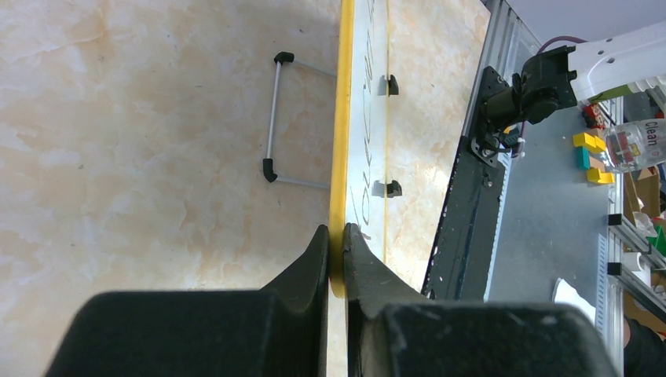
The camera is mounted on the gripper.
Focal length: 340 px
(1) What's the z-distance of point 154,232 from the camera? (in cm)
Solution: Around 29.9 cm.
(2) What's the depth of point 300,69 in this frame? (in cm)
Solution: Around 41.3 cm.
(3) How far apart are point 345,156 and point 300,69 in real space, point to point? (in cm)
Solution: Around 30.2 cm.
